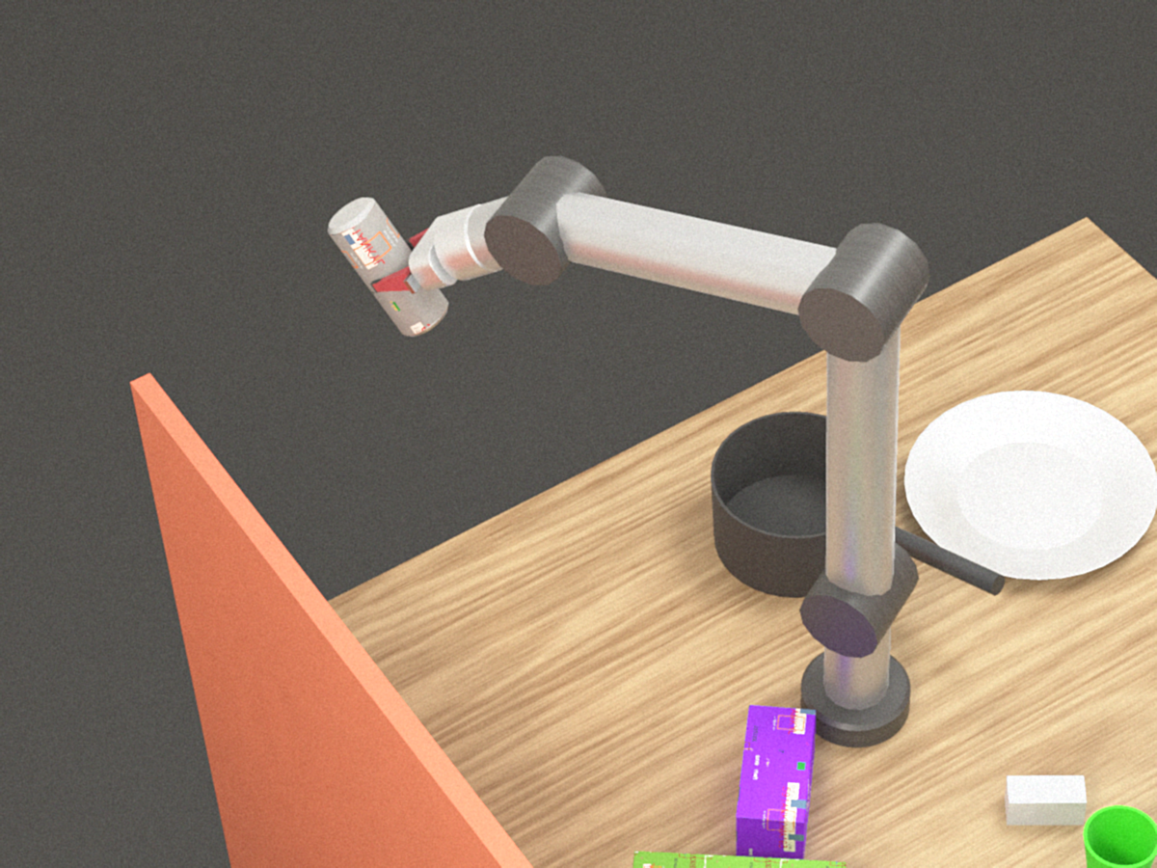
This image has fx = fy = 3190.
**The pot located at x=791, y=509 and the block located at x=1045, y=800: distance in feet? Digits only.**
1.5

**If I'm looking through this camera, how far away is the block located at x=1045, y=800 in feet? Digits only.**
9.8

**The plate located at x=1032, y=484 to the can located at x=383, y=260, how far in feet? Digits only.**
2.5

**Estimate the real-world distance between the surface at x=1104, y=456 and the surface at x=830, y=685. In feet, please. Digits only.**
1.5

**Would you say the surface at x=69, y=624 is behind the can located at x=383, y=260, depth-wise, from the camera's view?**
yes

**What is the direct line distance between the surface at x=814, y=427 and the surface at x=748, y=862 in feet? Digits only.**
1.8

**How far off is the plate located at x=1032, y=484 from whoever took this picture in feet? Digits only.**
10.8

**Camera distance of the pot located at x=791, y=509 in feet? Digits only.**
10.7

